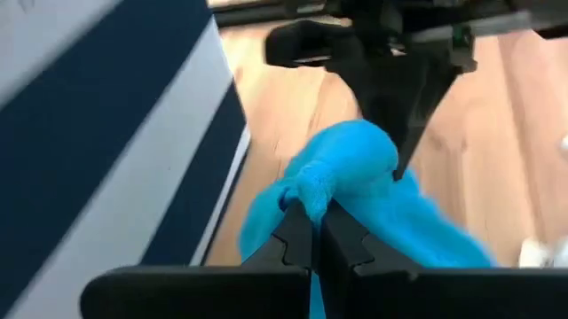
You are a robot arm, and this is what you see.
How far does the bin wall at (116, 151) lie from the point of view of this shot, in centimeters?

17.9 centimeters

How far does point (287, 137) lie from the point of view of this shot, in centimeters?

37.5 centimeters

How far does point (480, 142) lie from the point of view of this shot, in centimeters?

29.7 centimeters

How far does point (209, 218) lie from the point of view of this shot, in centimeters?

30.1 centimeters

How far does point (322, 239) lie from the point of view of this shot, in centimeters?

8.1 centimeters

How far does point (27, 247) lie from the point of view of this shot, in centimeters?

13.6 centimeters

